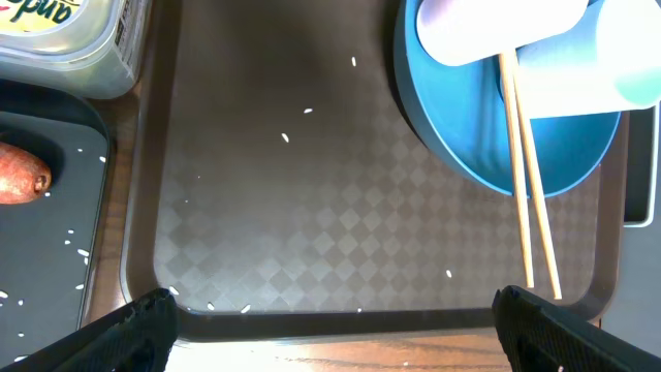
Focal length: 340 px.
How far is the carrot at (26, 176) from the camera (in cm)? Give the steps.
True size ~ 2.5 cm
Endpoints: (26, 150), (26, 203)
Apparent size = 203 - 150 = 53 px
Distance from the camera = focal length * true size / apparent size = 340 * 2.5 / 53 = 16.0 cm
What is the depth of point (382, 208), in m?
0.243
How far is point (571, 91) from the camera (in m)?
0.222
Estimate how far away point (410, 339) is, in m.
0.255
